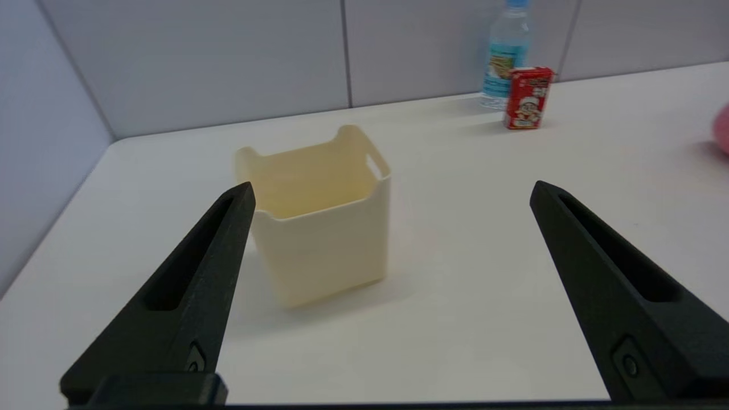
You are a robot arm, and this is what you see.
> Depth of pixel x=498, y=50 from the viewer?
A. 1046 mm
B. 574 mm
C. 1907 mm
B.
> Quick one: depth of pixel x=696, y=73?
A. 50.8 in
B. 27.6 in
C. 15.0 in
B.
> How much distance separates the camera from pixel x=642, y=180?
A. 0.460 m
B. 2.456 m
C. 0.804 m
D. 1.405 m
A.
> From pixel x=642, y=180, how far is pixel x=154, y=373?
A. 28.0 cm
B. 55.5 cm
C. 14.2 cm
B.
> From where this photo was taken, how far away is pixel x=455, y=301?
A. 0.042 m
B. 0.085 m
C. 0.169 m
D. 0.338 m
D.
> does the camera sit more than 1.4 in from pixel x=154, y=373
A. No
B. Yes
B.
